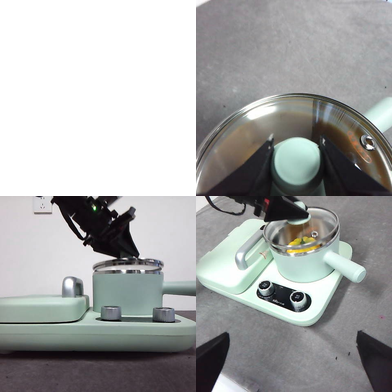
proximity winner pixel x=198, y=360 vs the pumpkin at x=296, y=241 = Pixel x=198, y=360.
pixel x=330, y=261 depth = 36 cm.
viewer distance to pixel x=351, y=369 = 34 cm.
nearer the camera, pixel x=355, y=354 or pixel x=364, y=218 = Pixel x=355, y=354.
